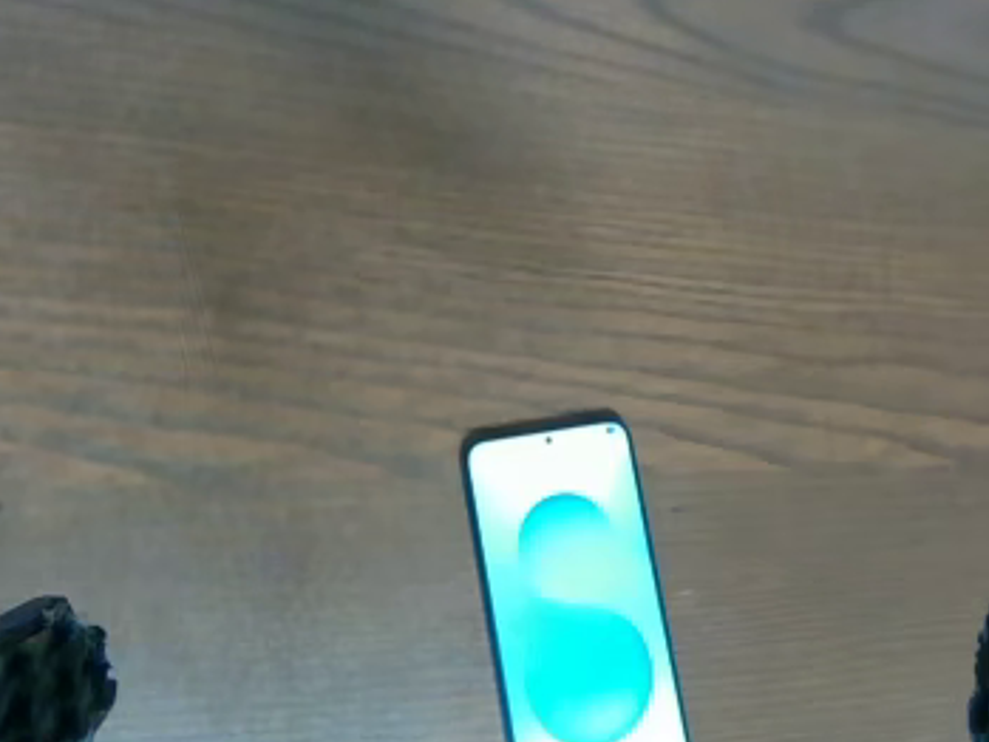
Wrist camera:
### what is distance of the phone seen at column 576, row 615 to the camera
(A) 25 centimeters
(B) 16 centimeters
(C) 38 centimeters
C

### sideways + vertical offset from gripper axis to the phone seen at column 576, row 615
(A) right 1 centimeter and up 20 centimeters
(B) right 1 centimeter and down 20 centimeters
B

